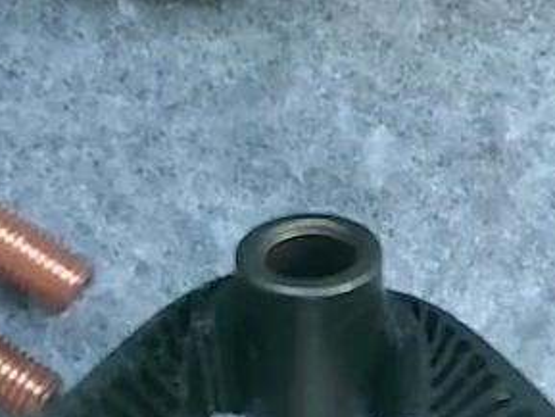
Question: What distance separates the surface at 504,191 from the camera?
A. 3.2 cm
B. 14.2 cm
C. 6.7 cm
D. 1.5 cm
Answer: B

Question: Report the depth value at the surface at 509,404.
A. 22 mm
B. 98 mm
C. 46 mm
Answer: B

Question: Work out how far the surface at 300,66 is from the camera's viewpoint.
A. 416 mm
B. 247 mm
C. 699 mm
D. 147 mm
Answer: D

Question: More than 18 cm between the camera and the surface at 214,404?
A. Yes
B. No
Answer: B

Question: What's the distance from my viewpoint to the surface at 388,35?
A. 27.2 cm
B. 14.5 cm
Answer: B

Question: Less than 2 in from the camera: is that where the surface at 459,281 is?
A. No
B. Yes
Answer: A

